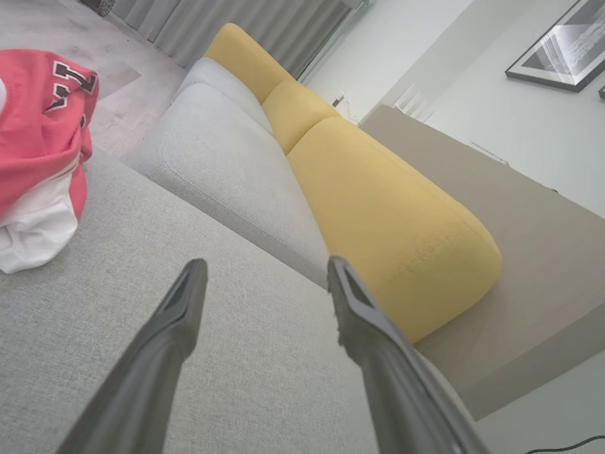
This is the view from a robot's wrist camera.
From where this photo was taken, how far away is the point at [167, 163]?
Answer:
23.4 in.
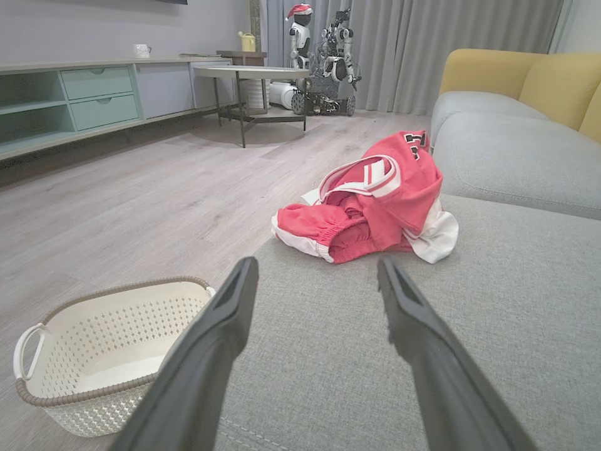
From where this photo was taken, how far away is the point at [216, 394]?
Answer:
2.7 in.
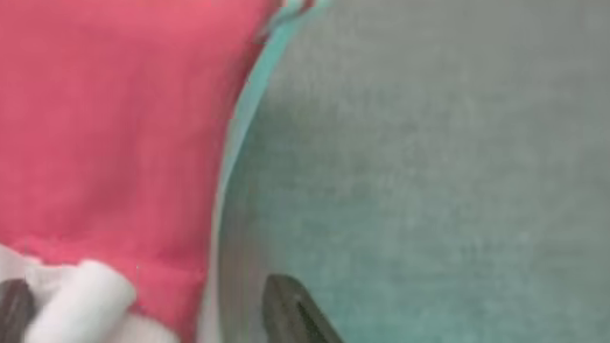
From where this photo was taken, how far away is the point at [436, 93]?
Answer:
5.3 in.
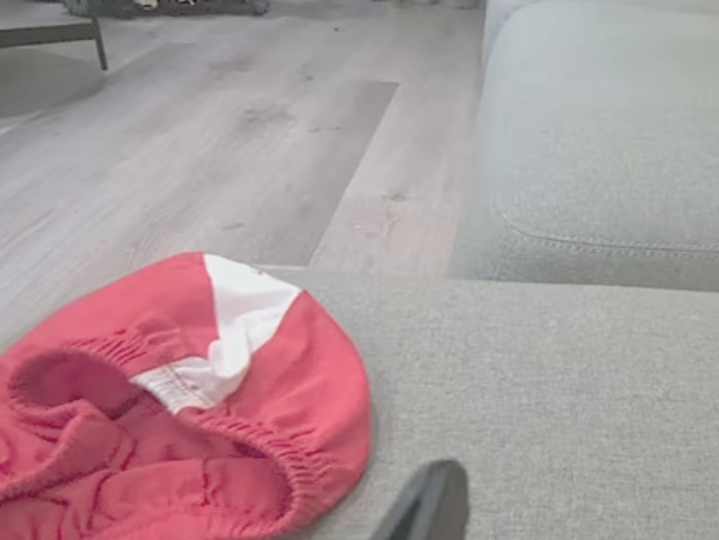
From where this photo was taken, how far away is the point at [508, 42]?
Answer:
51.5 in.
